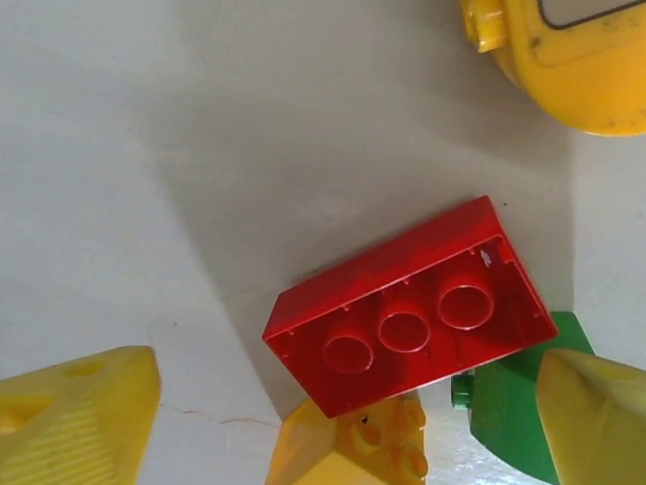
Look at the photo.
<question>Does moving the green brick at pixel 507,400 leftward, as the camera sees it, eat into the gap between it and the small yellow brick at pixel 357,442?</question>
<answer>yes</answer>
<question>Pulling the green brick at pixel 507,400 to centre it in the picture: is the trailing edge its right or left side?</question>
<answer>right</answer>
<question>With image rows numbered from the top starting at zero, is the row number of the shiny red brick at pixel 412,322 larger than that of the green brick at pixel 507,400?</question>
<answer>no</answer>
